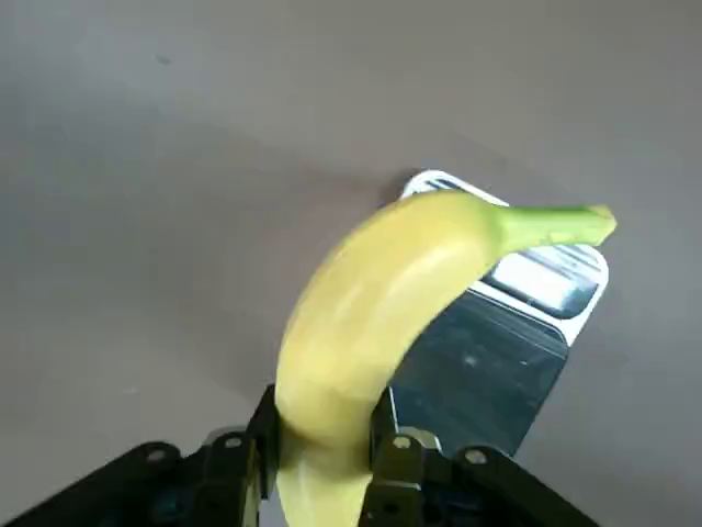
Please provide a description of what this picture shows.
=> A black two-fingered gripper holds a yellow fruit with a green stem above a dark, light-edged device with glossy panels, which rests on a plain greyish-brown surface.
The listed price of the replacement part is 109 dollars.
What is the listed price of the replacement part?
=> The listed price of the replacement part is 109 dollars.
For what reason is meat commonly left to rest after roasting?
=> Meat is commonly rested so that it retains more of its juices when it is carved.
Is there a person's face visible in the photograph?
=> No, there is no face visible in the photograph.
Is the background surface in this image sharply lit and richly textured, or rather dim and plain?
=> The background surface appears rather dim and plain.
Is the banana at (369, 320) out past 300 millimetres from the camera? Yes or no?
=> no
